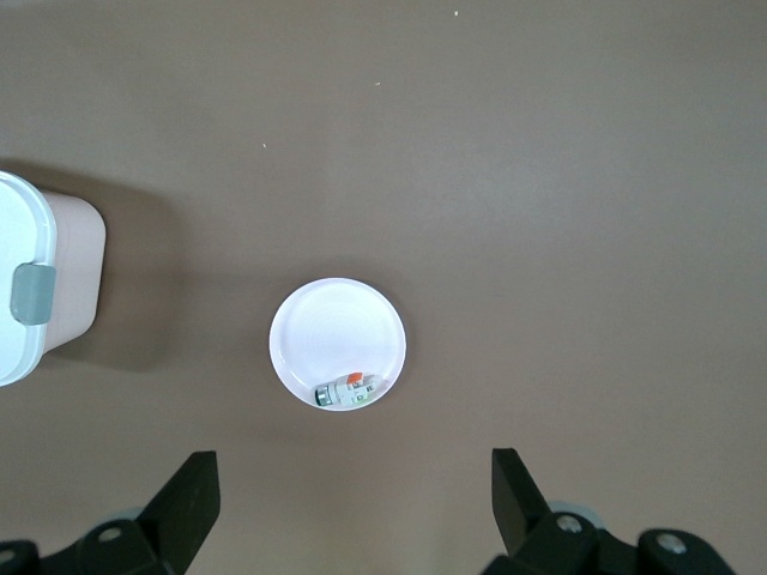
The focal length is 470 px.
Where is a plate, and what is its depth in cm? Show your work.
Pixel: (337, 328)
Opposite edges: (270, 344), (405, 344)
Size in pixels = 405 − 270 = 135 px
Actual size ≈ 18.4 cm
Distance from the camera = focal length × actual size ÷ size in pixels = 470 × 18.4 ÷ 135 = 64.1 cm
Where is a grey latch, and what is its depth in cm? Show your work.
Pixel: (32, 280)
Opposite edges: (29, 325), (35, 264)
Size in pixels = √((35 − 29)² + (325 − 264)²) = 61 px
Actual size ≈ 6.5 cm
Distance from the camera = focal length × actual size ÷ size in pixels = 470 × 6.5 ÷ 61 = 50.1 cm
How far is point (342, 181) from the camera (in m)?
0.608
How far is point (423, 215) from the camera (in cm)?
61.0
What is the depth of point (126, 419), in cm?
67.1
